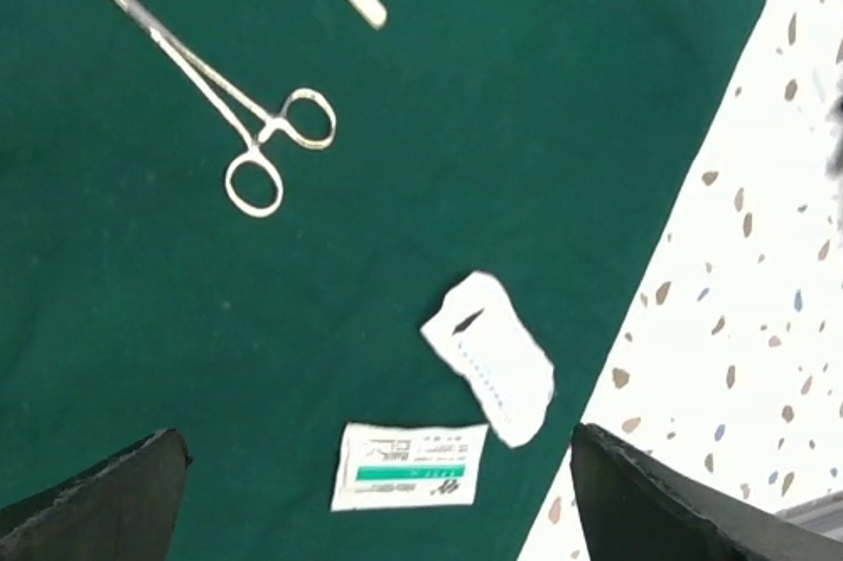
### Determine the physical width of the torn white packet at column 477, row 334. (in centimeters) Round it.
Around 5 centimeters, I'd say.

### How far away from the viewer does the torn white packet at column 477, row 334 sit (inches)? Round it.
Estimated at 14 inches.

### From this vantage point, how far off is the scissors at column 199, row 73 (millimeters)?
That's 283 millimeters.

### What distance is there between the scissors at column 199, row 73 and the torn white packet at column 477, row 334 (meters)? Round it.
I get 0.19 meters.

